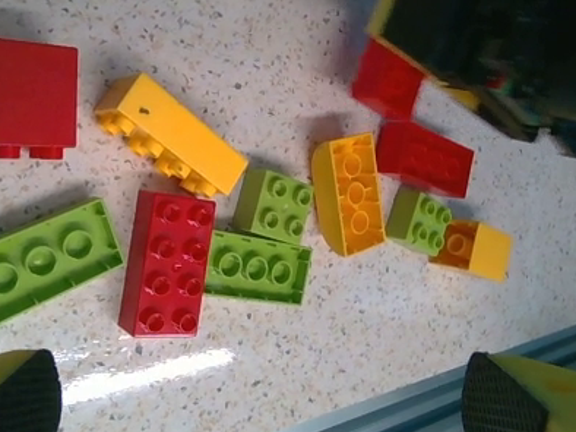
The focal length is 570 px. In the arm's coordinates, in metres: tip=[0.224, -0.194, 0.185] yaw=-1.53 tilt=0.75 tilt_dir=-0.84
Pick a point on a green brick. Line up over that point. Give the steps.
Green brick: at (34, 264)
Where the gripper would land: (25, 247)
Error right in the image ≈ 0.004 m
Error up in the image ≈ -0.007 m
Image right, in the arm's axes = (cos(yaw), sin(yaw)) = (cos(-1.53), sin(-1.53)) = (0.041, -0.999)
Image up, in the arm's axes = (-sin(yaw), cos(yaw)) = (0.999, 0.041)
Move = error right × image right + error up × image up = 0.004 × (0.041, -0.999) + (-0.007) × (0.999, 0.041) = (-0.007, -0.004) m
New position = tip + move = (0.224, -0.194) + (-0.007, -0.004) = (0.217, -0.198) m
Length of the move = √((-0.007)² + (-0.004)²) = 0.008 m
Lined up before moving (within 0.02 m)? 0.008 < 0.02, so yes
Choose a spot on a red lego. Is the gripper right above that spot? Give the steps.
Red lego: at (27, 81)
Where the gripper would land: (25, 247)
Error right in the image ≈ -0.003 m
Error up in the image ≈ 0.064 m
Image right, in the arm's axes = (cos(yaw), sin(yaw)) = (cos(-1.53), sin(-1.53)) = (0.041, -0.999)
Image up, in the arm's axes = (-sin(yaw), cos(yaw)) = (0.999, 0.041)
Move = error right × image right + error up × image up = -0.003 × (0.041, -0.999) + 0.064 × (0.999, 0.041) = (0.064, 0.006) m
New position = tip + move = (0.224, -0.194) + (0.064, 0.006) = (0.288, -0.188) m
Length of the move = √(0.064² + 0.006²) = 0.064 m
Lined up (within 0.02 m)? 0.064 ≥ 0.02, so no
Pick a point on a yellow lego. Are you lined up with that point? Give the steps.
Yellow lego: at (160, 129)
Where the gripper would land: (25, 247)
Error right in the image ≈ 0.049 m
Error up in the image ≈ 0.048 m
Image right, in the arm's axes = (cos(yaw), sin(yaw)) = (cos(-1.53), sin(-1.53)) = (0.041, -0.999)
Image up, in the arm's axes = (-sin(yaw), cos(yaw)) = (0.999, 0.041)
Move = error right × image right + error up × image up = 0.049 × (0.041, -0.999) + 0.048 × (0.999, 0.041) = (0.050, -0.047) m
New position = tip + move = (0.224, -0.194) + (0.050, -0.047) = (0.274, -0.241) m
Length of the move = √(0.050² + (-0.047)²) = 0.069 m
Lined up (within 0.02 m)? 0.069 ≥ 0.02, so no
